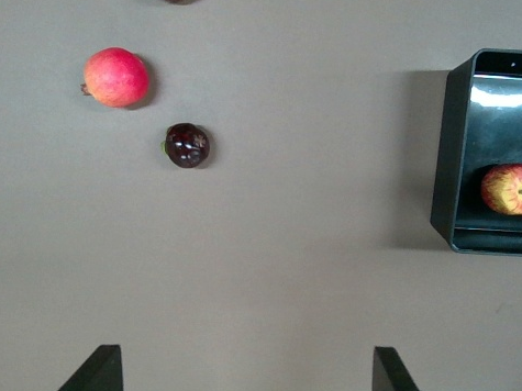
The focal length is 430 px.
Query: Say whether the arm needs to shift left or right to align with the plain dark red fruit at column 186, row 140.
Result: Left, judging by the image.
Query: wrist camera vertical offset from the gripper's centerline to the plain dark red fruit at column 186, row 140
Answer in centimetres.
Result: That's 11.6 cm up, gripper frame.
Query: How far in the gripper's pointing direction does the plain dark red fruit at column 186, row 140 lie beyond the fingertips (centimetres)?
Result: Approx. 40.7 cm.
